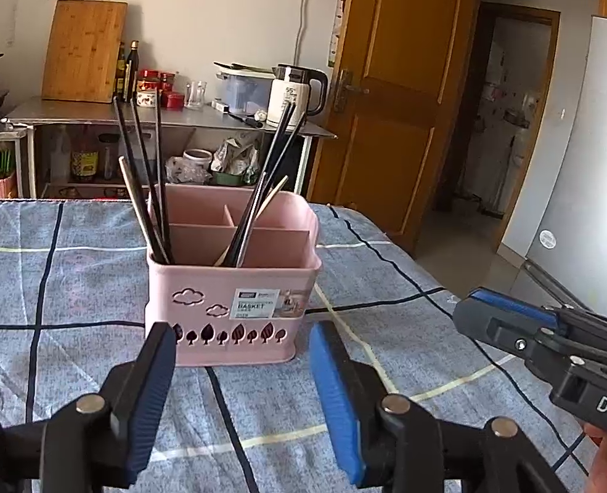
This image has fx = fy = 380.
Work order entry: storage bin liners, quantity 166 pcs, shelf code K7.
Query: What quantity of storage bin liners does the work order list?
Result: The work order lists 166 pcs of storage bin liners.
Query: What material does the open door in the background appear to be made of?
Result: The door appears to be made of wood.
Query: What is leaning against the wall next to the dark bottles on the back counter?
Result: A cutting board is leaning against the wall next to the bottles.
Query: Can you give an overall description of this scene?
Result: A robot gripper with dark fingers and blue inner pads reaches toward a pink basket of chopsticks on a cloth-covered table. Behind it, a counter against the wall holds a kettle, bottles and jars. An open door leads to another room on the right.
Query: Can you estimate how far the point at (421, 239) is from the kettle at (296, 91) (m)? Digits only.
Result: 1.70
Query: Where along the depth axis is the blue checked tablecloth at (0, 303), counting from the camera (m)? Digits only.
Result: 0.30
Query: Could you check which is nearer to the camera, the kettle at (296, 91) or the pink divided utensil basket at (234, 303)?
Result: pink divided utensil basket
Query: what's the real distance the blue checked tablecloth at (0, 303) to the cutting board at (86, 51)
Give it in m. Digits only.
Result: 1.31
